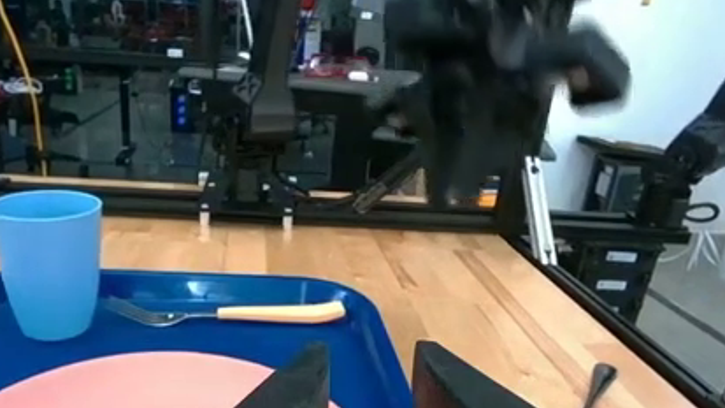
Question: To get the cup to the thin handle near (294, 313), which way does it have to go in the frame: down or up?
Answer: Down

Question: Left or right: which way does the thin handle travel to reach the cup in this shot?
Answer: Left

